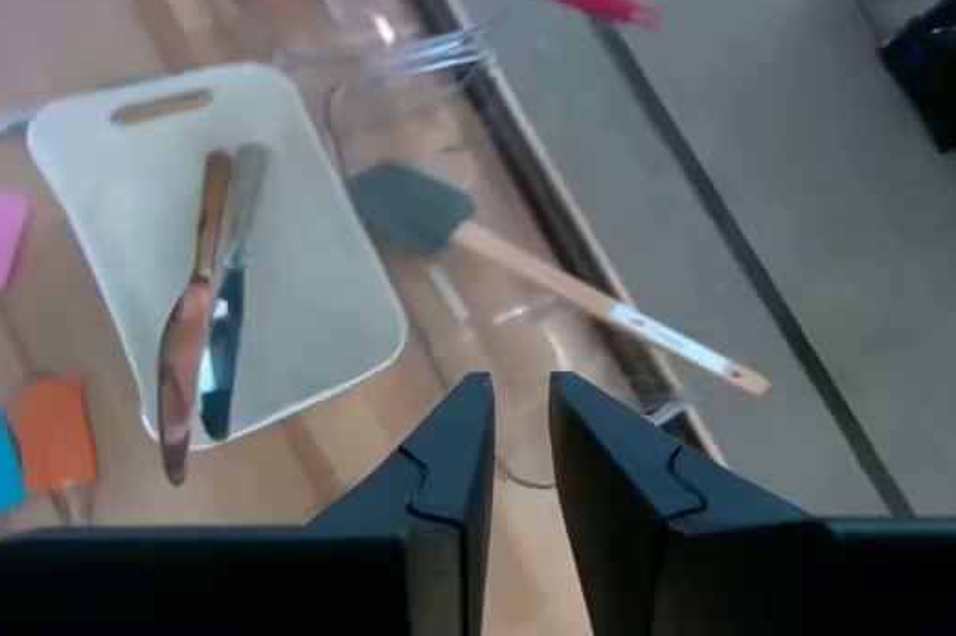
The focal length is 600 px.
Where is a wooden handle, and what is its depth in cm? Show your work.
Pixel: (475, 238)
Edges: (459, 230), (766, 393)
Span in the image = sqrt((766 - 459)^2 + (393 - 230)^2) = 348 px
Physical span: about 21.4 cm
Depth = focal length * physical span / span in the image = 600 * 21.4 / 348 = 36.9 cm
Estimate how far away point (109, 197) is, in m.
0.38
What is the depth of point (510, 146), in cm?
47.9
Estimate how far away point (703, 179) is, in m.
1.72
